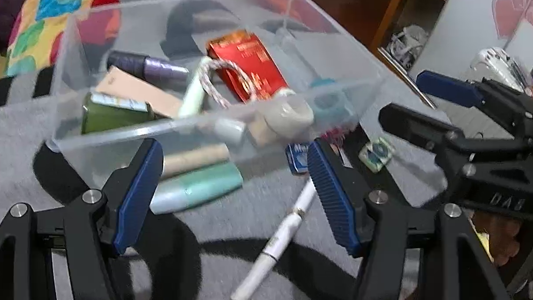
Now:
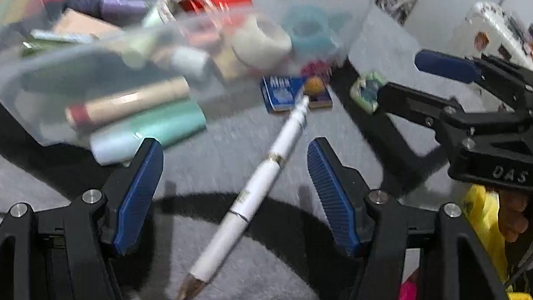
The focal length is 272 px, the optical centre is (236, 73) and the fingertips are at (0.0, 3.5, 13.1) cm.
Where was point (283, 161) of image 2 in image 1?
[304, 214]
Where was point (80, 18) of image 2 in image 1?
[124, 76]
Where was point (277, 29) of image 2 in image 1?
[303, 104]
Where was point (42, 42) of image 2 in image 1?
[99, 106]
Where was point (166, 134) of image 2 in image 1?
[210, 191]
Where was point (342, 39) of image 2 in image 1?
[356, 107]
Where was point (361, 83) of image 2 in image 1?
[368, 147]
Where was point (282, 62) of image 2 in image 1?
[305, 131]
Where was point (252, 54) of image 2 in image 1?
[282, 127]
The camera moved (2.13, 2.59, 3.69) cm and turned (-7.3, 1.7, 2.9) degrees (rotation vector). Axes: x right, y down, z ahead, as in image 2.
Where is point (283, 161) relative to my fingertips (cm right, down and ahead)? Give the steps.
In image 1: (304, 214)
Lens distortion: too large to triangulate
Depth ≈ 14.9 cm
Right of the camera ≈ 2.7 cm
Down from the camera ≈ 5.1 cm
Offset = (right, down, depth) − fingertips = (2.7, 5.1, 14.9) − (0.0, 3.5, 13.1) = (2.7, 1.6, 1.8) cm
Would closing now pinch that exact spot? no
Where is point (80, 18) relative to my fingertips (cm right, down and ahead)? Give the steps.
In image 1: (124, 76)
Lens distortion: too large to triangulate
Depth ≈ 20.4 cm
Right of the camera ≈ -13.5 cm
Down from the camera ≈ -4.7 cm
Offset = (right, down, depth) − fingertips = (-13.5, -4.7, 20.4) − (0.0, 3.5, 13.1) = (-13.5, -8.2, 7.3) cm
Would closing now pinch that exact spot? no
